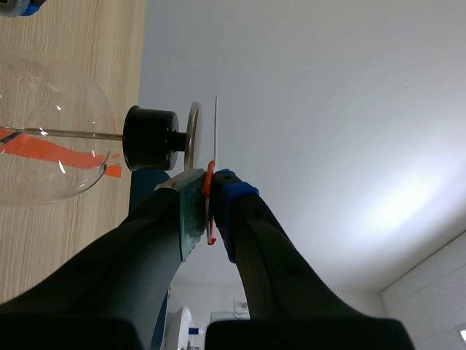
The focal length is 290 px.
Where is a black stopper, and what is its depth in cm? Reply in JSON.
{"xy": [153, 140], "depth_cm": 16.3}
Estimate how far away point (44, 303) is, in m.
0.054
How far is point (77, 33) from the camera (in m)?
0.314
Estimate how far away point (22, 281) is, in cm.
25.3
